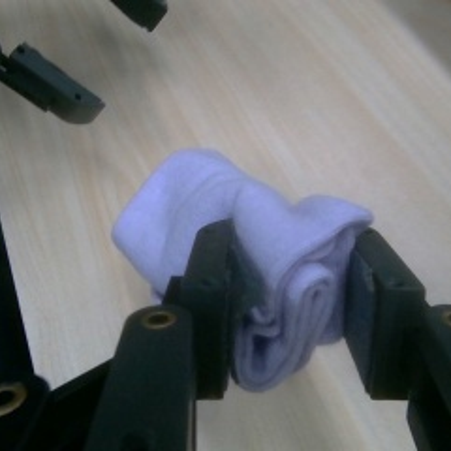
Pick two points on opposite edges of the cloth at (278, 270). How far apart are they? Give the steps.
True size ≈ 6.6 cm
Endpoints: (175, 155), (339, 338)
Size in pixels = √((339 − 175)² + (338 − 155)²) = 246 px
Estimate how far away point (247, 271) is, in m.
0.091
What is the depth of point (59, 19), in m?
0.268
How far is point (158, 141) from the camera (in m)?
0.215
